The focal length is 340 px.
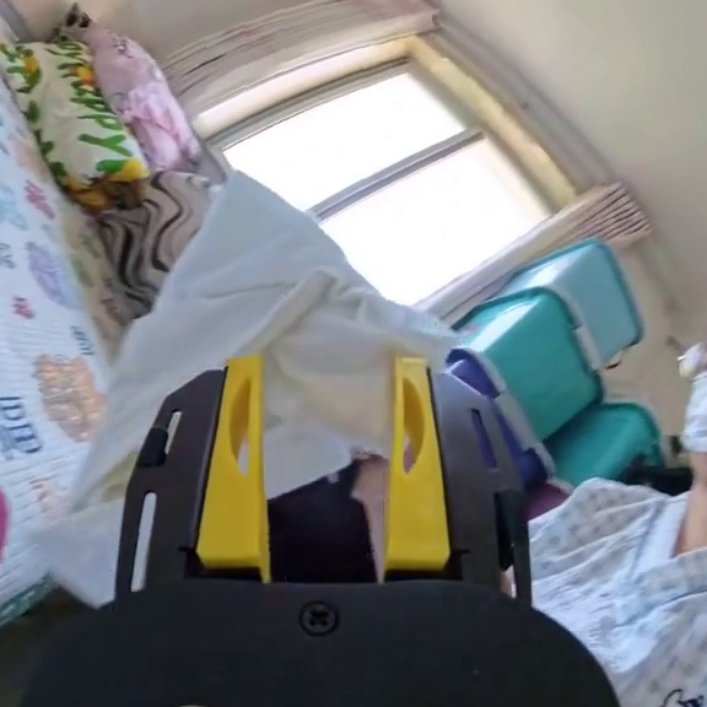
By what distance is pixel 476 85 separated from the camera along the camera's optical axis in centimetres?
182.7

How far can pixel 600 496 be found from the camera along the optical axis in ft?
1.34

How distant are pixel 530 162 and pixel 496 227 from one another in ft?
1.91

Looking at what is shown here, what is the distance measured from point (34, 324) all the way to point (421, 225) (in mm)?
1866

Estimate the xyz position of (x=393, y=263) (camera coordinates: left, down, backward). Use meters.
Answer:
(-0.219, -0.487, -1.831)

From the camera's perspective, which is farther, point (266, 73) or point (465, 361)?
point (266, 73)

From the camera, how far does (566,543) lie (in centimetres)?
41.3

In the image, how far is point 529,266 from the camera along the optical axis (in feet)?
4.66

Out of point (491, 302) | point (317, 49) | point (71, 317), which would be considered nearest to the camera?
point (71, 317)

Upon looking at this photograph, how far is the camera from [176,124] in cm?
122.1

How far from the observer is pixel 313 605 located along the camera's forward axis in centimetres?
4.8

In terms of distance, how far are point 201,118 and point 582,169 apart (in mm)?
2387

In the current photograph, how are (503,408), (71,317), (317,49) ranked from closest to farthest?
(71,317), (503,408), (317,49)

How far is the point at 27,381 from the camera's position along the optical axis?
14.95 inches

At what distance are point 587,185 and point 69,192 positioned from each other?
2.72 metres

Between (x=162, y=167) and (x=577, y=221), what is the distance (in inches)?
82.72

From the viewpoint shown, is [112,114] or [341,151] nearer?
[112,114]

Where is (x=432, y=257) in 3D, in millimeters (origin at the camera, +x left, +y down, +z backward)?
(-447, -537, -1868)

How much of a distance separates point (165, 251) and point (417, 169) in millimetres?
1644

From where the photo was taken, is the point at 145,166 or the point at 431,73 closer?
the point at 145,166

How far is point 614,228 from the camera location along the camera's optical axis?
1608 millimetres

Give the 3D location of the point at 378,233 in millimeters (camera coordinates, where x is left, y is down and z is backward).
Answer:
(-144, -663, -1851)

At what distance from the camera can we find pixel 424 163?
1.94 metres
